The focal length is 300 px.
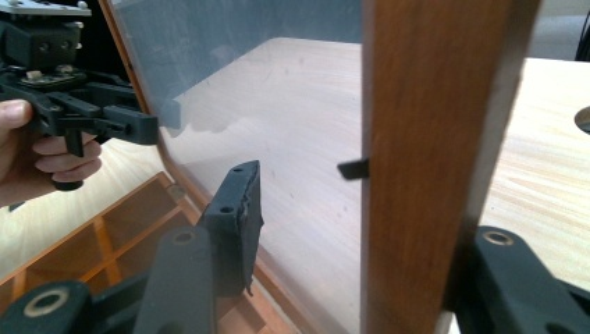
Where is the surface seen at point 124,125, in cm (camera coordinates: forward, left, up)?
(21.7, 12.2, 2.9)

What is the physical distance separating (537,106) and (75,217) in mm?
511

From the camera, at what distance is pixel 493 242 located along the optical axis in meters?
0.067

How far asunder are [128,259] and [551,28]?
1.870m

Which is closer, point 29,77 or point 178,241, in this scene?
point 178,241

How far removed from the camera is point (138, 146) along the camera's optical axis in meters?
0.458

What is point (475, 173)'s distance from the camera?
0.150 feet

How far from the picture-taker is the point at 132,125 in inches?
8.57

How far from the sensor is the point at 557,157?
0.225m

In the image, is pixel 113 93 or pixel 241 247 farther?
pixel 113 93

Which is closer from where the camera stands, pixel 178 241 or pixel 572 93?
pixel 178 241

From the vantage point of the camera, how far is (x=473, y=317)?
0.064 meters

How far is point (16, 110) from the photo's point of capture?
209 mm

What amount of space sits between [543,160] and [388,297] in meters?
0.232

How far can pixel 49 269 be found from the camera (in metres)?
0.246

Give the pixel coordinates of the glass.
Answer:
[278, 89]

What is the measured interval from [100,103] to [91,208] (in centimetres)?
17.1

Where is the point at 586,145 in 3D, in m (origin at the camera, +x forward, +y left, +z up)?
(0.226, -0.219, 0.016)
